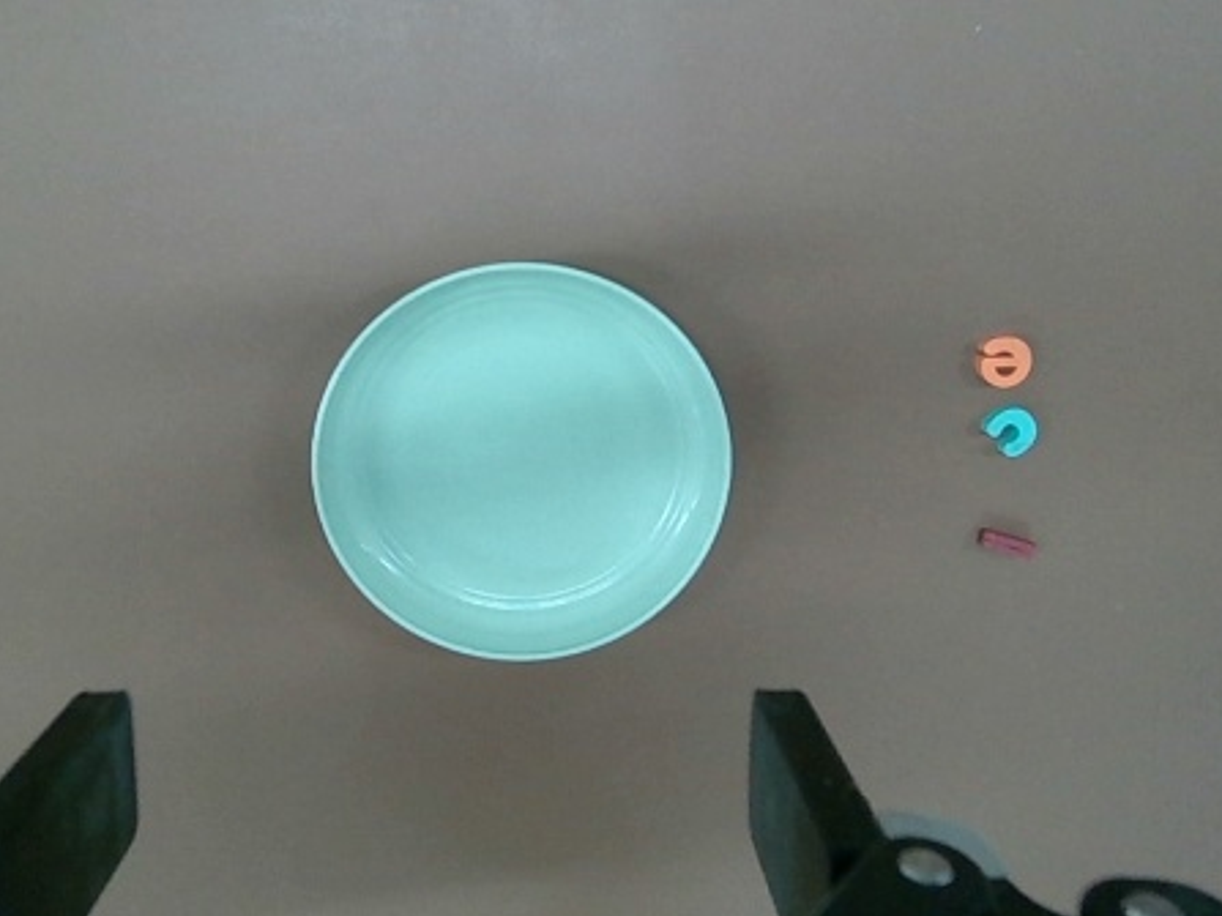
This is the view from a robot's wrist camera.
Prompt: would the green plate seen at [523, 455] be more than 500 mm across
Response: No.

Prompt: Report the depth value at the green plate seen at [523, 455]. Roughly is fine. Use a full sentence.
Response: From the lens, the green plate seen at [523, 455] is about 52 cm away.

